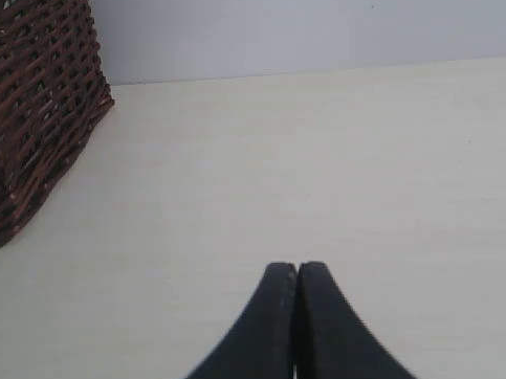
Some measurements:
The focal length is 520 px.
Query: How far does the arm still need to advance before the fingertips are even with the basket at pixel (35, 87)?
Result: 35.4 centimeters
Query: Should the TCP slide left or right to align with the basket at pixel (35, 87)?
Result: left
